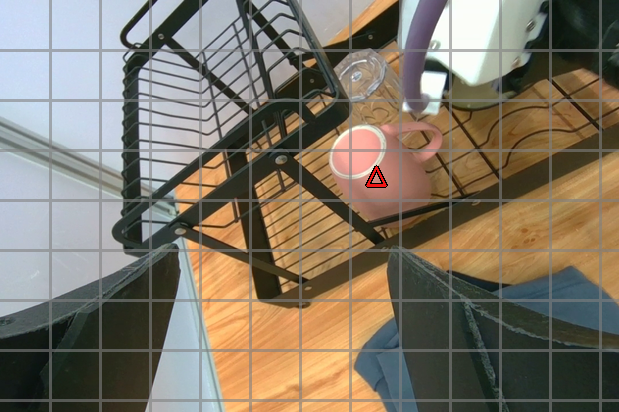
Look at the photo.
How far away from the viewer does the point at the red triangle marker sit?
It's roughly 0.340 m from the lens.
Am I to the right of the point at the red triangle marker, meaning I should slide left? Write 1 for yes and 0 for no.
0
